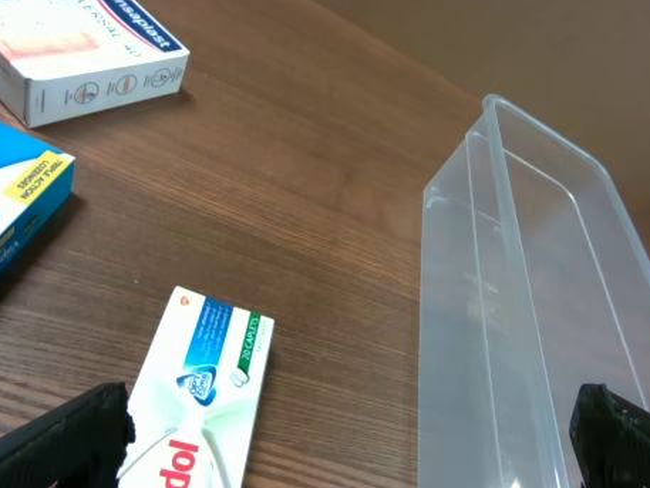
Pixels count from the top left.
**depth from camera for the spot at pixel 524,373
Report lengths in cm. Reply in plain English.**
It's 19.4 centimetres away.

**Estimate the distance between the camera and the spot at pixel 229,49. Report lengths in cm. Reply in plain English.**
The camera is 39.9 centimetres from the spot at pixel 229,49.

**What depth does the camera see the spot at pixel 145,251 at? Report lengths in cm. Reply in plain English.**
Depth: 25.0 centimetres.

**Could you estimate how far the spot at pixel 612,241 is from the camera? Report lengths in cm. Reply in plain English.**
It's 33.4 centimetres away.

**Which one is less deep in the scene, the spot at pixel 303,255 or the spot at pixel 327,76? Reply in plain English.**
Going with the spot at pixel 303,255.

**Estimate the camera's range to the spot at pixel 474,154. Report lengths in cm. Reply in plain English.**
I'd say 33.2 centimetres.

